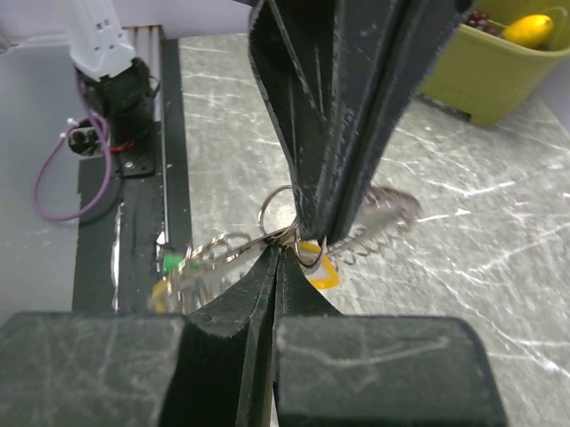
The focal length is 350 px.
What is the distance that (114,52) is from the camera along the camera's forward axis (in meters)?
0.438

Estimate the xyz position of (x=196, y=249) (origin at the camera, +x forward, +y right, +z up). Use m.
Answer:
(0.489, -0.133, -0.052)

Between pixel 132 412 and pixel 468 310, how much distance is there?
0.525m

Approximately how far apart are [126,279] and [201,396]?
1.565 ft

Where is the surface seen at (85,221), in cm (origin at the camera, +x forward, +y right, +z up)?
(50.3, -29.8, -1.3)

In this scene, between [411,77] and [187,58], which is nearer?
[411,77]

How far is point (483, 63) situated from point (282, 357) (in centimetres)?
64.5

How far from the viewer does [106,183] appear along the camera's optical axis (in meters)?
0.503

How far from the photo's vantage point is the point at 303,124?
0.390 ft

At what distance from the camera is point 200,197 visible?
0.538 meters

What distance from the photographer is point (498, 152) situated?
24.44 inches

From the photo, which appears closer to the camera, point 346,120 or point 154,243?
point 346,120

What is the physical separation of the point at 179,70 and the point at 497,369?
724mm

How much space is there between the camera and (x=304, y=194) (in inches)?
4.56

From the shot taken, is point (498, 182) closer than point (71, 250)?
No

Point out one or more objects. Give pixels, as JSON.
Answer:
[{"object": "green key", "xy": [171, 263]}, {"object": "yellow key", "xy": [322, 275]}]

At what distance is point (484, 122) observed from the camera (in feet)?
2.090

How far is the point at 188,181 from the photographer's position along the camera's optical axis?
1.820 ft
